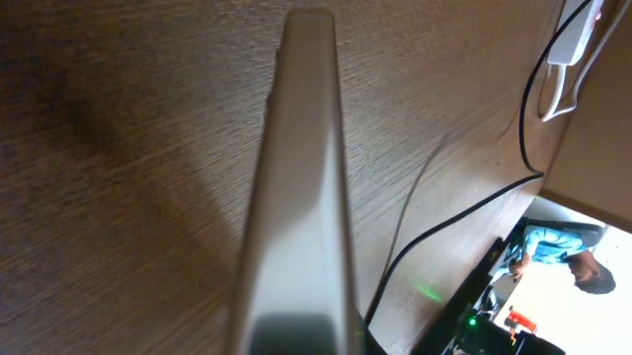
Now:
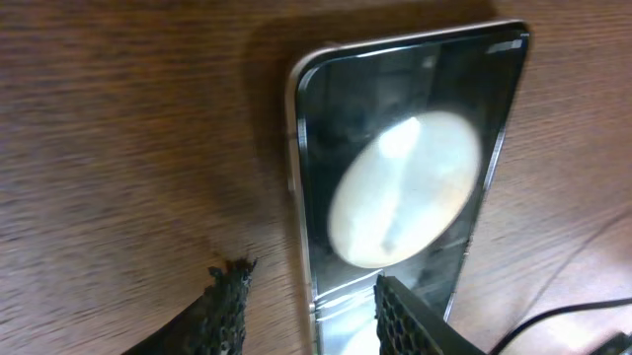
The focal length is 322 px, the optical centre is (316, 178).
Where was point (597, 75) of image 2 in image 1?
[367, 18]
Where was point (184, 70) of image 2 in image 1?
out of view
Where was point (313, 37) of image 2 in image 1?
out of view
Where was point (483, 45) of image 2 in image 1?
out of view
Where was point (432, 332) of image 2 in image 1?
on the gripper
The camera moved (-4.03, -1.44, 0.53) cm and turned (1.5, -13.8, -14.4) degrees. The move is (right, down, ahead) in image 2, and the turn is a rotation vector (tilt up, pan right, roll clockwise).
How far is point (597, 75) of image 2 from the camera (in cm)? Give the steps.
Match in image 1: (367, 18)
Lens distortion: small
Without the rotation = (367, 18) rotated by (-1.5, 13.8, 14.4) degrees = (491, 44)
Shift in x = 491 - 597 = -106 px
Pixels from centre = 491 - 316 = 175 px
Depth = (focal length * move right - pixels from centre * move ahead) / shift = (322 * (-4.03) - 175 * 0.53) / (-106) = (-1297.66 - 92.75) / (-106) = -1390.41 / (-106) = 13.1 cm
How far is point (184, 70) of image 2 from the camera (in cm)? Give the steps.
Match in image 1: out of view, so can't triangulate
Depth ~ 6.3 cm
